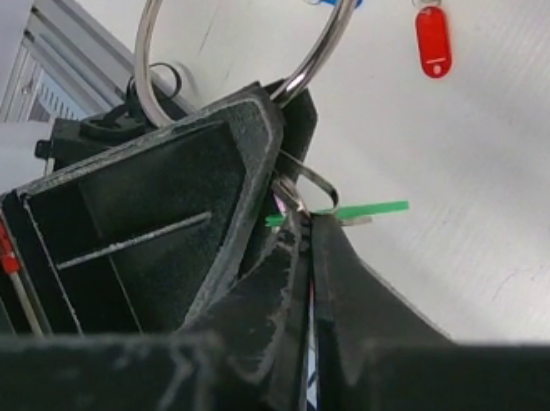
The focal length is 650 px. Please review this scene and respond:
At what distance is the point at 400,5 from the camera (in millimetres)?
443

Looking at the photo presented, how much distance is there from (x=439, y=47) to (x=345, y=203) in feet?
0.446

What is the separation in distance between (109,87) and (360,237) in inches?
12.88

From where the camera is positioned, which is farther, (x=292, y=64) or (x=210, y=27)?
(x=210, y=27)

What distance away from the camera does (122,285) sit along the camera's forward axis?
192 mm

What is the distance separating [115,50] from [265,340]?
0.621 metres

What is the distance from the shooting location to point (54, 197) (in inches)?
7.29

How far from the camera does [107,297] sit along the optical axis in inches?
7.52

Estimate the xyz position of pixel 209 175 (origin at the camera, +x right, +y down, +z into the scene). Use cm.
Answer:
(-1.6, -0.8, 16.5)

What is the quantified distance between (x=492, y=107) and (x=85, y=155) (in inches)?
10.97

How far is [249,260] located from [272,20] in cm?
38.4

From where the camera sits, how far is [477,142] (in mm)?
416

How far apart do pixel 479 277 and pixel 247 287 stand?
1.161 feet

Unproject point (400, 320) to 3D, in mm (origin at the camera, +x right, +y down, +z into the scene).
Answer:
(17, 15, 86)

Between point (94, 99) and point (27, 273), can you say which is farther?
point (94, 99)

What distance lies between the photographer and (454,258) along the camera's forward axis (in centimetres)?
43.4

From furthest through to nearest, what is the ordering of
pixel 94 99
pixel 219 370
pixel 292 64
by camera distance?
1. pixel 94 99
2. pixel 292 64
3. pixel 219 370

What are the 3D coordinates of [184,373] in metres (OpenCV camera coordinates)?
(-0.005, 0.009, 0.034)

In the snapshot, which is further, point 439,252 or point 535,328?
point 439,252

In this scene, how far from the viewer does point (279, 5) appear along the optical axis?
0.513m

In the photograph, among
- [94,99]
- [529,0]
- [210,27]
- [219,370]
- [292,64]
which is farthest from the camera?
[94,99]

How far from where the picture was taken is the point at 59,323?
186mm

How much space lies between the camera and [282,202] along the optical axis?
17.0 centimetres
